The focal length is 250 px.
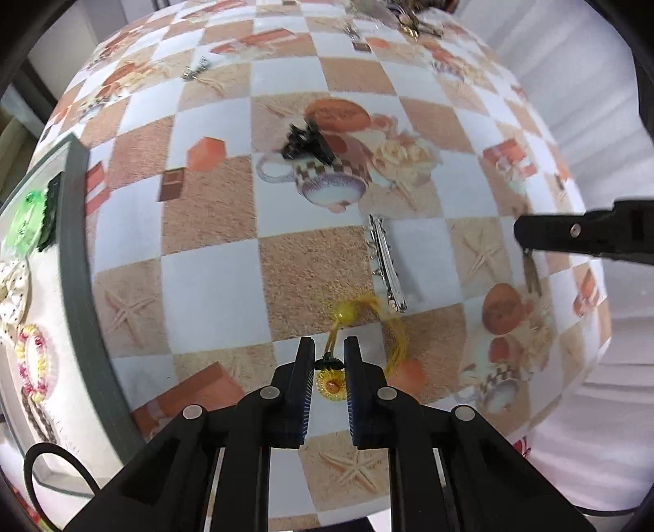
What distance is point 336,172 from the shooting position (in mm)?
161

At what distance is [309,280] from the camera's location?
0.149 metres

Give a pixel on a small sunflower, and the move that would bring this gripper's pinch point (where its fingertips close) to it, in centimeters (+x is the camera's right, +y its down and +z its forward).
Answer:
[331, 385], offset (0.1, 2.4, 0.1)

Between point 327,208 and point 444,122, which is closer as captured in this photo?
point 327,208

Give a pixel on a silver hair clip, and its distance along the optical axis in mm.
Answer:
(386, 266), 153 mm

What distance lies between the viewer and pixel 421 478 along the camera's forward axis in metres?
0.043

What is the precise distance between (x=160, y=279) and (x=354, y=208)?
0.442ft

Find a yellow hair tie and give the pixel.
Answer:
[394,335]

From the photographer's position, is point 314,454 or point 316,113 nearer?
point 314,454

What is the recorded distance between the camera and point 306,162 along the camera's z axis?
0.159m

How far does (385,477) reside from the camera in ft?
0.437

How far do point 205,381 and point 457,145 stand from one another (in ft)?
0.894

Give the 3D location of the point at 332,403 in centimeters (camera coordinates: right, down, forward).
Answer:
(0.2, 7.5, 14.1)

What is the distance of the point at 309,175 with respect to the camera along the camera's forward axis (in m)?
0.158

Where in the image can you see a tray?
(75,245)

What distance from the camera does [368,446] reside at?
66 mm

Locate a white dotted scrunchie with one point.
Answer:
[12,290]

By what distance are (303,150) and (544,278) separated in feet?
0.822

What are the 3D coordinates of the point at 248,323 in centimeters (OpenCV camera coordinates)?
(-4.7, 2.5, 14.0)

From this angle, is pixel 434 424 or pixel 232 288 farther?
pixel 232 288

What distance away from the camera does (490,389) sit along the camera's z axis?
0.157 meters

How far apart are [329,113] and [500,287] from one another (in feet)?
0.645

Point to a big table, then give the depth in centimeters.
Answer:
(213, 286), 13.9 centimeters
